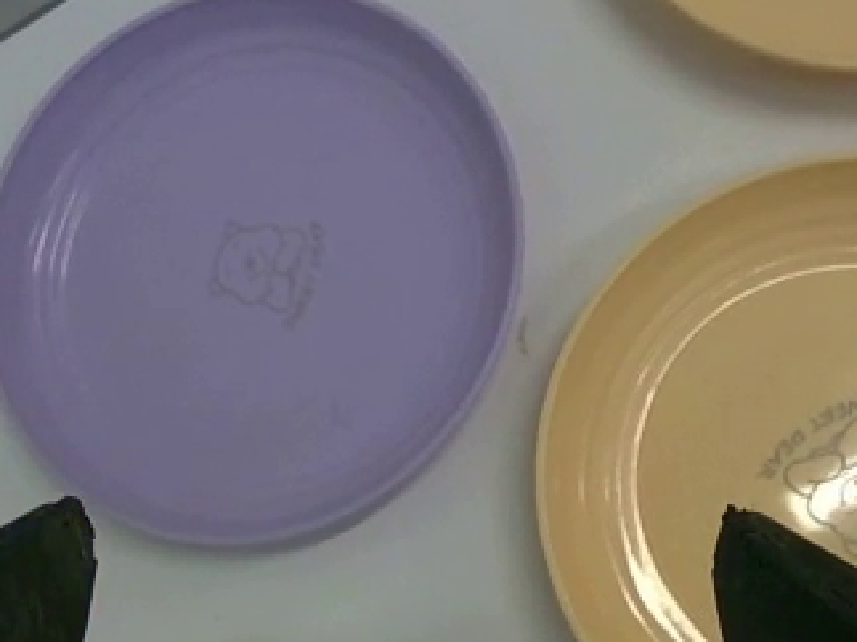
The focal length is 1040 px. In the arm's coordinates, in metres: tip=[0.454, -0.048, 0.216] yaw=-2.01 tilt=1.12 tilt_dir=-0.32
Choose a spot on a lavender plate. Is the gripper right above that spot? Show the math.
Lavender plate: at (253, 245)
Spot straight below the gripper: (567, 599)
Offset right in the picture ≈ -0.111 m
Offset up in the picture ≈ 0.129 m
Picture right, in the arm's axes = (cos(yaw), sin(yaw)) = (cos(-2.01), sin(-2.01)) = (-0.425, -0.905)
Picture up, in the arm's axes = (-sin(yaw), cos(yaw)) = (0.905, -0.425)
Move = offset right × picture right + offset up × picture up = -0.111 × (-0.425, -0.905) + 0.129 × (0.905, -0.425) = (0.164, 0.046) m
New position = tip + move = (0.454, -0.048) + (0.164, 0.046) = (0.618, -0.002) m
Length of the move = √(0.164² + 0.046²) = 0.170 m
Lined up (within 0.02 m)? 0.170 ≥ 0.02, so no
